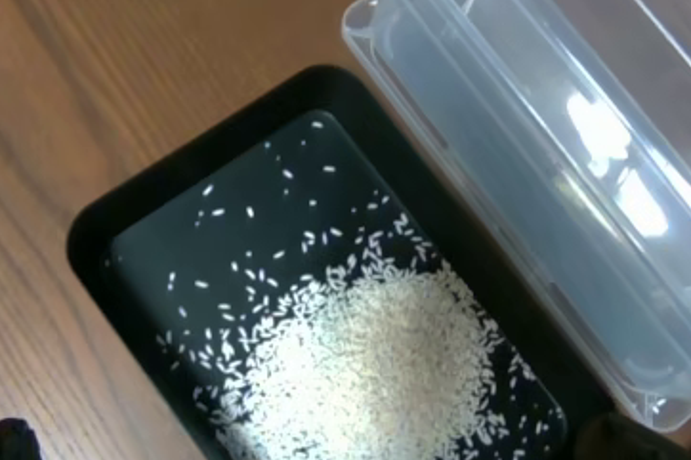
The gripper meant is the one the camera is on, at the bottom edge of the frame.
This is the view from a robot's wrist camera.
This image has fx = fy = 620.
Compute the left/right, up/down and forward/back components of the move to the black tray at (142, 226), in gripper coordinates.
Go 9.1 cm left, 7.7 cm down and 23.9 cm forward.
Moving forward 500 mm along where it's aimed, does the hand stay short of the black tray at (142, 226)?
No.
